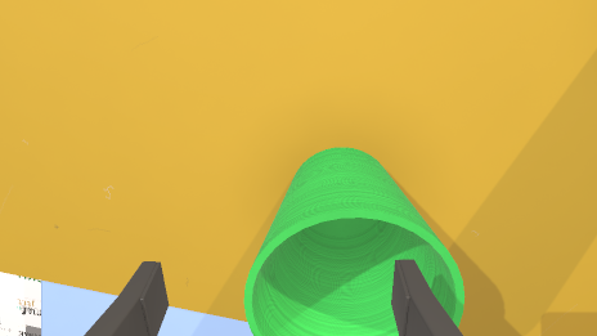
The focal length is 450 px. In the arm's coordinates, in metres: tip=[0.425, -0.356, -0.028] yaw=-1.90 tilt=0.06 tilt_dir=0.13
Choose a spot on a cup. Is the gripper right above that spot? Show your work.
Cup: at (342, 273)
Spot straight below the gripper: (286, 217)
Offset right in the image: about 0.026 m
Offset up in the image: about -0.051 m
Image right, in the arm's axes = (cos(yaw), sin(yaw)) = (cos(-1.90), sin(-1.90)) = (-0.323, -0.946)
Image up, in the arm's axes = (-sin(yaw), cos(yaw)) = (0.946, -0.323)
Move = offset right * image right + offset up * image up = 0.026 * (-0.323, -0.946) + (-0.051) * (0.946, -0.323) = (-0.057, -0.008) m
Goal = tip + move = (0.425, -0.356) + (-0.057, -0.008) = (0.368, -0.364) m
Distance to move = sqrt((-0.057)^2 + (-0.008)^2) = 0.058 m
Lined up (within 0.02 m)? 0.058 >= 0.02, so no
